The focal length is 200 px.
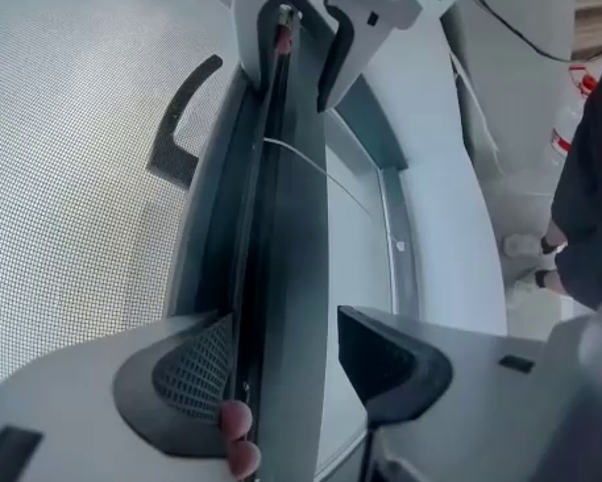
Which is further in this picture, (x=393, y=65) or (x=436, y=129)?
(x=436, y=129)

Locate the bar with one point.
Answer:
(277, 212)

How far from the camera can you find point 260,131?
0.386 ft

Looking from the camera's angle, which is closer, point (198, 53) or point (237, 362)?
point (237, 362)

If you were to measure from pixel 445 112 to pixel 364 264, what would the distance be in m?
0.58

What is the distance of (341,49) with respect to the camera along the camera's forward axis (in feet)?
0.35

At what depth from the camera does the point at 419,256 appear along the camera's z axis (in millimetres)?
685

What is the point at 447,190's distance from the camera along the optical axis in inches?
26.69

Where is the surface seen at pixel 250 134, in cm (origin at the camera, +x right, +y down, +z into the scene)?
(-3.2, -6.8, 11.5)

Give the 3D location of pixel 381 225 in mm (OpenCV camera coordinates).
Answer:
(300, -52, 719)

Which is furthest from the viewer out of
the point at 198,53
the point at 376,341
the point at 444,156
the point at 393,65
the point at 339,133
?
the point at 444,156

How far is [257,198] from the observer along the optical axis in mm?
110

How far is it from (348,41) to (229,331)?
0.20 m

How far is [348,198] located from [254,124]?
1.499ft

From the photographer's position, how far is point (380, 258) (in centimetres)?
65.4

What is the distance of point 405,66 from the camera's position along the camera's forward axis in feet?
1.27

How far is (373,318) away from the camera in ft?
0.24

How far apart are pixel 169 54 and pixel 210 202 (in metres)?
0.23
